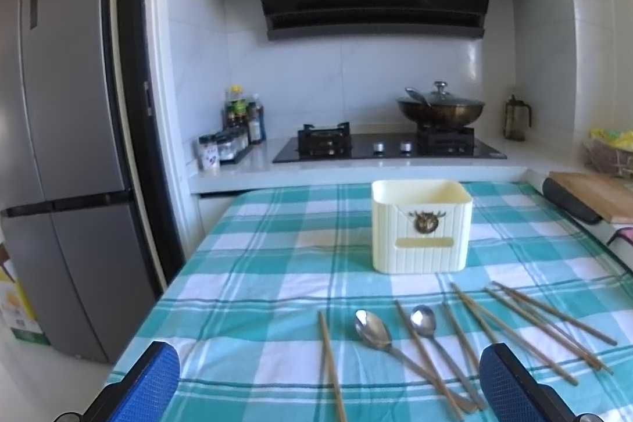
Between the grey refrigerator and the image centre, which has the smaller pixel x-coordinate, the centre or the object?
the object

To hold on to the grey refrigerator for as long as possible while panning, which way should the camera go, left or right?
left

